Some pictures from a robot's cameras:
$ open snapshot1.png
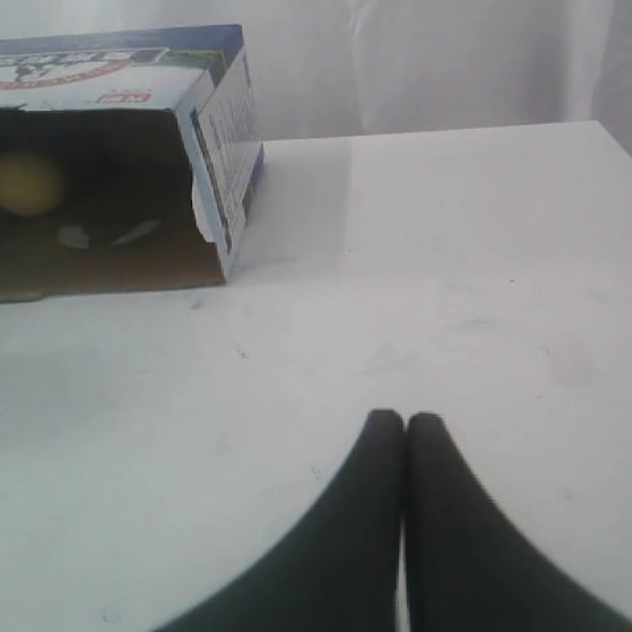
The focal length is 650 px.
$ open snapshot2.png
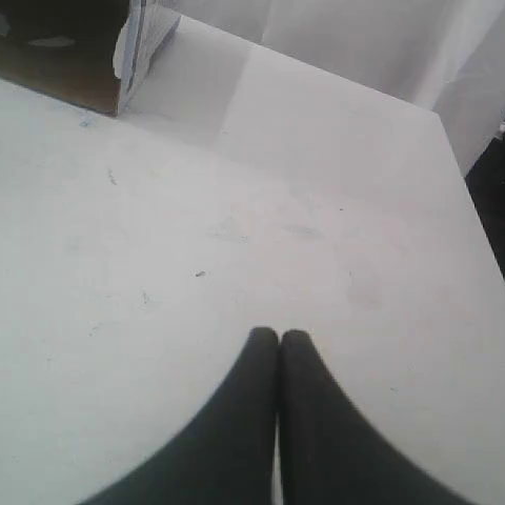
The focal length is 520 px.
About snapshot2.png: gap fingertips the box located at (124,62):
34.9 centimeters
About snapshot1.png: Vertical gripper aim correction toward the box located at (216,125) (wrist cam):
up
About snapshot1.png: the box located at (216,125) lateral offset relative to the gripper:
13.2 centimeters left
